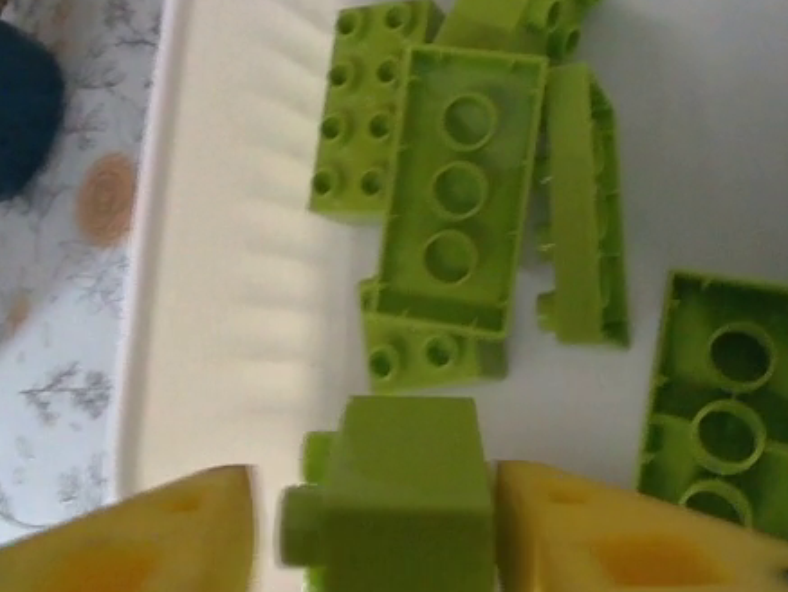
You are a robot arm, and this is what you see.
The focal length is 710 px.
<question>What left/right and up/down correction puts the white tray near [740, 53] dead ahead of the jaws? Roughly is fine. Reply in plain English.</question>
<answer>91 millimetres to the right and 38 millimetres up.</answer>
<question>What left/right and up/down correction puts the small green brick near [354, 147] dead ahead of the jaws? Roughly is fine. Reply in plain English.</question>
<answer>4 millimetres to the left and 8 millimetres up.</answer>
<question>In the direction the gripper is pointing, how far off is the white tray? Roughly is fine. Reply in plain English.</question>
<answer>102 millimetres ahead.</answer>
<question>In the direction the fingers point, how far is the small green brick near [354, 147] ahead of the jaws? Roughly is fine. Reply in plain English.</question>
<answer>Around 121 millimetres forward.</answer>
